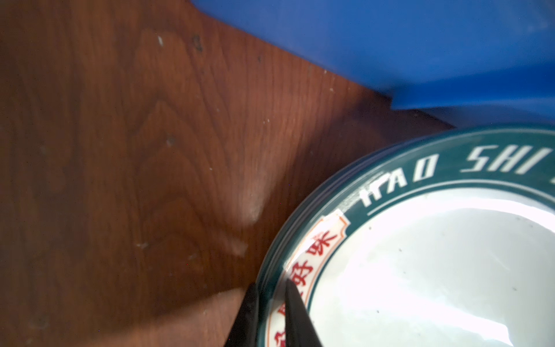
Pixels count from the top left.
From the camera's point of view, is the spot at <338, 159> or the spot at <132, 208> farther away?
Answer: The spot at <338, 159>
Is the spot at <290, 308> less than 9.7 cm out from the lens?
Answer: Yes
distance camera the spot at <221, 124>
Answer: 7.6 cm
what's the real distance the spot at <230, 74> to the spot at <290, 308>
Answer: 8.6 cm
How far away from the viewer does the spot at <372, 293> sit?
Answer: 10.2 cm
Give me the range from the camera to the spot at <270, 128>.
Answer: 8.3 cm
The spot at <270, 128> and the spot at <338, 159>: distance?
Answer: 3.9 cm
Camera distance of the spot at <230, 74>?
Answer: 7.3 cm
